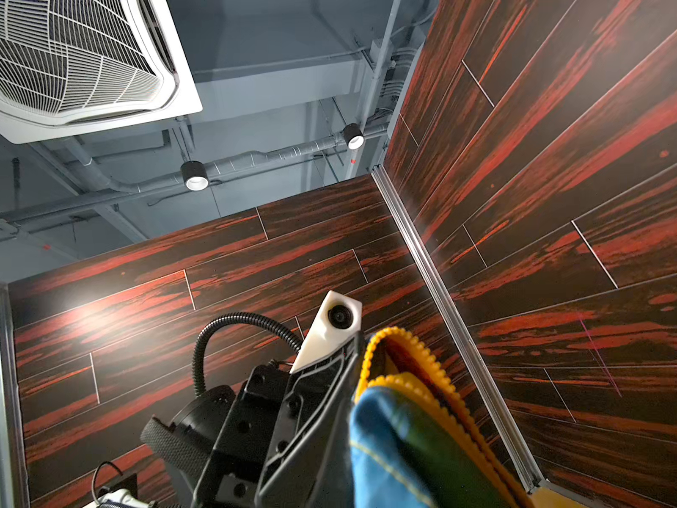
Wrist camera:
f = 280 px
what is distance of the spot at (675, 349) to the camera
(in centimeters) Roughly 36.0 cm from the viewpoint.
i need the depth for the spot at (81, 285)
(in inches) That's 29.6 in.
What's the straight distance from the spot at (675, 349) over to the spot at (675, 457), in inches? Around 7.2 in, point to point.
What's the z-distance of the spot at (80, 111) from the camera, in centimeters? Around 157.8 cm.
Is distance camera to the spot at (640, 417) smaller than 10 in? no
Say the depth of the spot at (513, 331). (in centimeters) The spot at (513, 331) sits about 63.2 cm away.
